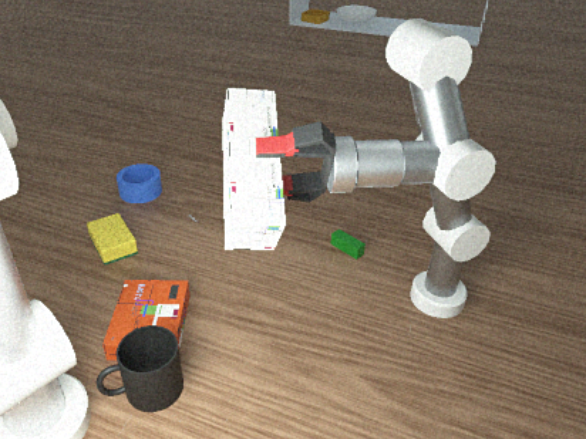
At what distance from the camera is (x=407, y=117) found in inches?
63.95

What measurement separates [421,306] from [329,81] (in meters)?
1.106

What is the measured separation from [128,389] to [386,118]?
45.45 inches

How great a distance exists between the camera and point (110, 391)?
2.504ft

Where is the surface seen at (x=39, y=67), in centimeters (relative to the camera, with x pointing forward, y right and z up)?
(191.0, -96.9, 58.3)

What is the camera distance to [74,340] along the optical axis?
876mm

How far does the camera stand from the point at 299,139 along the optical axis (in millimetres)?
611

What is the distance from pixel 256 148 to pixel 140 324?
0.413 meters

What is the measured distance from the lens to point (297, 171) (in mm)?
1349

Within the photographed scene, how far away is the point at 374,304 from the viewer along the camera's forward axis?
0.974 meters

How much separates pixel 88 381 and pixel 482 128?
128.3cm

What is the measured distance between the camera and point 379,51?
211.2 centimetres

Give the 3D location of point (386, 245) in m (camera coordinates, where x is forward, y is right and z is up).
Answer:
(1.116, 0.197, -0.054)

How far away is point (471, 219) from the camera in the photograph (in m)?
0.856

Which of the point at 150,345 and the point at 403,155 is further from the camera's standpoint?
the point at 150,345
